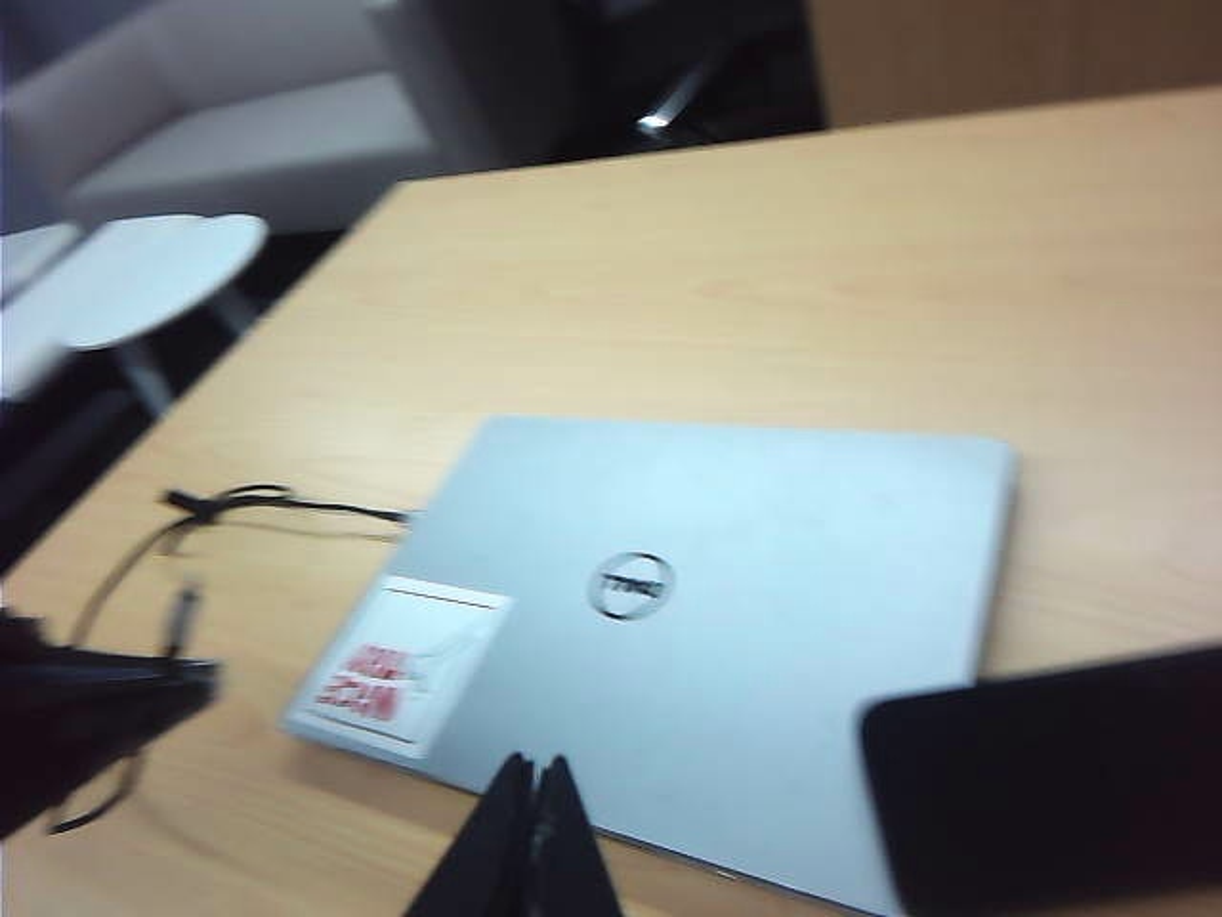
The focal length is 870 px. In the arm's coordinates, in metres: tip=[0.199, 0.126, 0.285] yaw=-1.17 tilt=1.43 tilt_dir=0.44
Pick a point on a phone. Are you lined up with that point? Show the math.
Phone: at (1058, 788)
Spot straight below the gripper: below the picture
Gap right in the picture ≈ 0.093 m
Gap up in the picture ≈ 0.110 m
Picture right, in the arm's axes = (cos(yaw), sin(yaw)) = (cos(-1.17), sin(-1.17)) = (0.390, -0.921)
Picture up, in the arm's axes = (-sin(yaw), cos(yaw)) = (0.921, 0.390)
Move = gap right · picture right + gap up · picture up = 0.093 · (0.390, -0.921) + 0.110 · (0.921, 0.390) = (0.138, -0.043) m
Goal = tip + move = (0.199, 0.126) + (0.138, -0.043) = (0.337, 0.083) m
Distance to move = √(0.138² + (-0.043)²) = 0.145 m
Lined up (within 0.02 m)? 0.145 ≥ 0.02, so no
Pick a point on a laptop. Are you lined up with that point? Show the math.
Laptop: at (673, 606)
Spot straight below the gripper: below the picture
Gap right in the picture ≈ -0.041 m
Gap up in the picture ≈ 0.223 m
Picture right, in the arm's axes = (cos(yaw), sin(yaw)) = (cos(-1.17), sin(-1.17)) = (0.390, -0.921)
Picture up, in the arm's axes = (-sin(yaw), cos(yaw)) = (0.921, 0.390)
Move = gap right · picture right + gap up · picture up = -0.041 · (0.390, -0.921) + 0.223 · (0.921, 0.390) = (0.189, 0.125) m
Goal = tip + move = (0.199, 0.126) + (0.189, 0.125) = (0.388, 0.251) m
Distance to move = √(0.189² + 0.125²) = 0.227 m
Lined up (within 0.02 m)? 0.227 ≥ 0.02, so no
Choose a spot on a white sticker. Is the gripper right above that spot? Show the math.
White sticker: at (388, 682)
Spot straight below the gripper: below the picture
Gap right in the picture ≈ -0.193 m
Gap up in the picture ≈ 0.212 m
Picture right, in the arm's axes = (cos(yaw), sin(yaw)) = (cos(-1.17), sin(-1.17)) = (0.390, -0.921)
Picture up, in the arm's axes = (-sin(yaw), cos(yaw)) = (0.921, 0.390)
Move = gap right · picture right + gap up · picture up = -0.193 · (0.390, -0.921) + 0.212 · (0.921, 0.390) = (0.120, 0.260) m
Goal = tip + move = (0.199, 0.126) + (0.120, 0.260) = (0.319, 0.386) m
Distance to move = √(0.120² + 0.260²) = 0.286 m
Lined up (within 0.02 m)? 0.286 ≥ 0.02, so no
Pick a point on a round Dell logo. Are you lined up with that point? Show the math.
Round Dell logo: at (631, 583)
Spot straight below the gripper: below the picture
Gap right in the picture ≈ -0.063 m
Gap up in the picture ≈ 0.243 m
Picture right, in the arm's axes = (cos(yaw), sin(yaw)) = (cos(-1.17), sin(-1.17)) = (0.390, -0.921)
Picture up, in the arm's axes = (-sin(yaw), cos(yaw)) = (0.921, 0.390)
Move = gap right · picture right + gap up · picture up = -0.063 · (0.390, -0.921) + 0.243 · (0.921, 0.390) = (0.199, 0.153) m
Goal = tip + move = (0.199, 0.126) + (0.199, 0.153) = (0.398, 0.279) m
Distance to move = √(0.199² + 0.153²) = 0.251 m
Lined up (within 0.02 m)? 0.251 ≥ 0.02, so no
